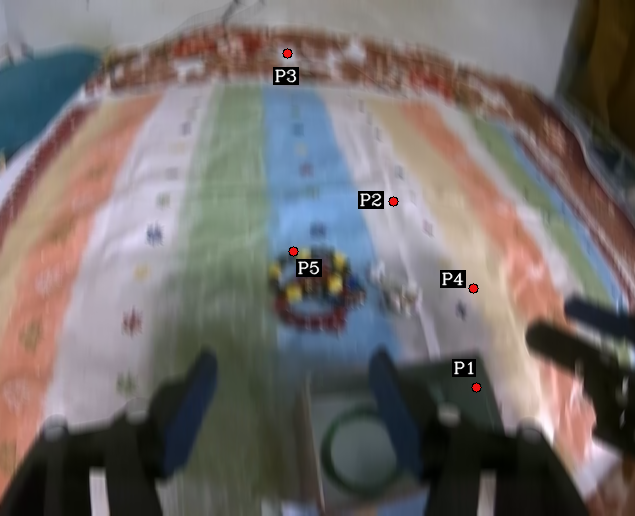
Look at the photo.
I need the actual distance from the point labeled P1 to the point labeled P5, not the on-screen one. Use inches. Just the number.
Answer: 8.7
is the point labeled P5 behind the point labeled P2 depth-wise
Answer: no
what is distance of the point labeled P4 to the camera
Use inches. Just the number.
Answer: 12.8
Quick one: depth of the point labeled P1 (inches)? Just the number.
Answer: 7.9
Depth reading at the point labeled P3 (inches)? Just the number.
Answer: 28.2
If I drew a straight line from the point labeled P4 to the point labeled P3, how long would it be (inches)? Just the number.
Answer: 30.3
